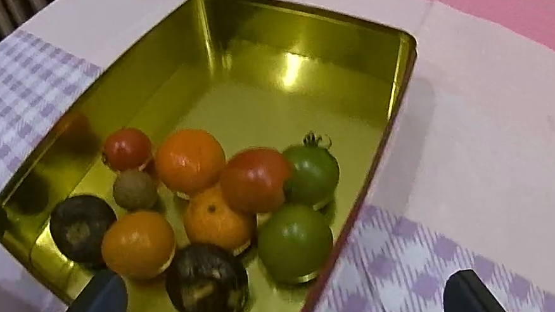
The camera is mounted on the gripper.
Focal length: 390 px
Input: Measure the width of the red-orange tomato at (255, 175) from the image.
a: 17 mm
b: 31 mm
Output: b
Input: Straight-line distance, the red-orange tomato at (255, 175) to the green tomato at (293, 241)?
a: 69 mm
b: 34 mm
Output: b
